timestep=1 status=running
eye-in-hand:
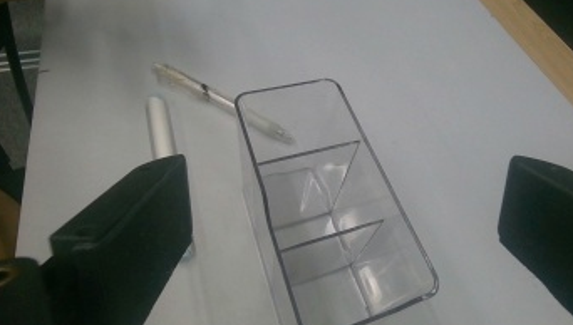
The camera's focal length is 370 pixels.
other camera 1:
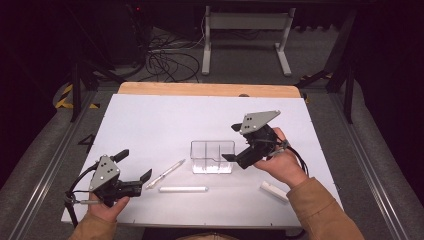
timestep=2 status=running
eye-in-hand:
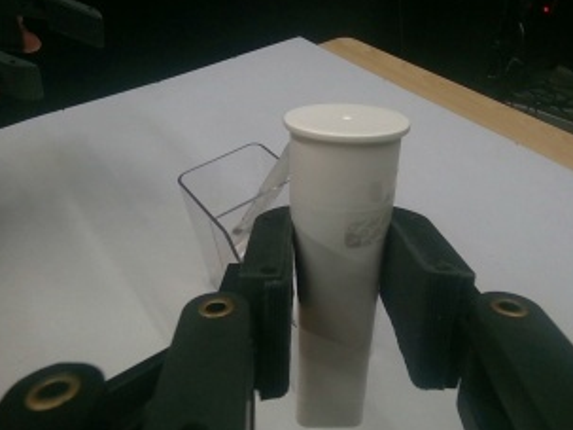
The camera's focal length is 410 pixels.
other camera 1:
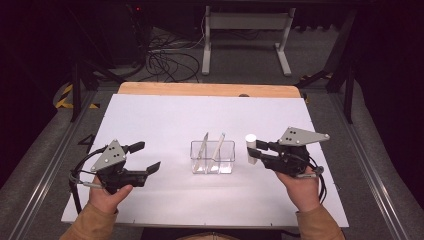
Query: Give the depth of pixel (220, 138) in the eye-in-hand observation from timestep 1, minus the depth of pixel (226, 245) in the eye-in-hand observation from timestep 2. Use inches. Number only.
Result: 3.3
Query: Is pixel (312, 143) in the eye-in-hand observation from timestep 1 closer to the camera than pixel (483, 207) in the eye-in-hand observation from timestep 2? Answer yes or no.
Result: Yes.
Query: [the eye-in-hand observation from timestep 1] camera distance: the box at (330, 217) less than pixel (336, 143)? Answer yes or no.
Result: No.
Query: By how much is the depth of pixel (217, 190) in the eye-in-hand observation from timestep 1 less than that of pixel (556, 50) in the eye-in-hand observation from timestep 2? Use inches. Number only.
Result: 58.6
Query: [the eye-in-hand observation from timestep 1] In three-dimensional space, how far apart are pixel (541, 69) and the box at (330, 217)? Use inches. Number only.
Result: 13.5
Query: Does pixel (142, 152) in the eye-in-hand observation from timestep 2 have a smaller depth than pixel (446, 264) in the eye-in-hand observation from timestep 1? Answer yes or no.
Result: No.
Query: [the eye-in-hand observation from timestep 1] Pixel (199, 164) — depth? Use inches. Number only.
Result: 11.5
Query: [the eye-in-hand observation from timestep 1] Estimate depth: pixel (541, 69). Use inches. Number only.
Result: 16.4
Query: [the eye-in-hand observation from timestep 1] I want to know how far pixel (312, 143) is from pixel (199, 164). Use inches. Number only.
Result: 3.9
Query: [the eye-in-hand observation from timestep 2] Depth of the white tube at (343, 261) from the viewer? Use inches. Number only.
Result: 3.2
